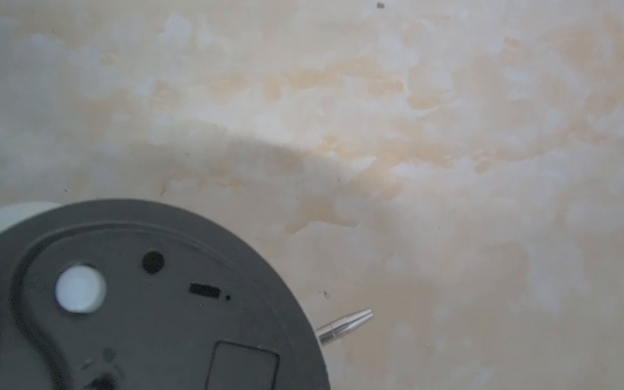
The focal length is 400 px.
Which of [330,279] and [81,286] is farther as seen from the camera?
[330,279]

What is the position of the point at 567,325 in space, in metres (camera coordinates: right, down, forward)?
(0.098, 0.046, 0.139)

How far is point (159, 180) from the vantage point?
0.172 metres

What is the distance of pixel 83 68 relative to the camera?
0.618 ft

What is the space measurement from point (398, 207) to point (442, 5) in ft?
0.283

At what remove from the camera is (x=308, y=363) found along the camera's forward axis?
97mm

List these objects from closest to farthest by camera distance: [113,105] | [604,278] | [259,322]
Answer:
[259,322] < [604,278] < [113,105]

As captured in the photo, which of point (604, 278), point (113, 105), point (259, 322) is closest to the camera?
point (259, 322)

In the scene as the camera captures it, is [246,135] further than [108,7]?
No

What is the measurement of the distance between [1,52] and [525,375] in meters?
0.250

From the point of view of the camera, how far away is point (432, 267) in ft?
0.492

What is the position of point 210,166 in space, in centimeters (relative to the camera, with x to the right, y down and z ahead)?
(-4.0, -0.9, 17.1)

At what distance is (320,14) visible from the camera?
18.4cm

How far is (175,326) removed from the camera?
0.102m

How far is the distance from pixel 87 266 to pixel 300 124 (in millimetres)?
94

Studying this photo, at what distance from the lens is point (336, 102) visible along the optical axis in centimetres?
17.3

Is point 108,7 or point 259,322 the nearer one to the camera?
point 259,322

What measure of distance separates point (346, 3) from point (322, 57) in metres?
0.026

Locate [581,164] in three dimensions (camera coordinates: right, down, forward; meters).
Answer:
(0.110, -0.011, 0.155)

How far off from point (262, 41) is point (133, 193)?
0.264ft

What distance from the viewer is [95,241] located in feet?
0.358

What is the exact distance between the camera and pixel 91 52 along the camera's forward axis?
0.623ft

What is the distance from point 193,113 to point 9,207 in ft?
0.264
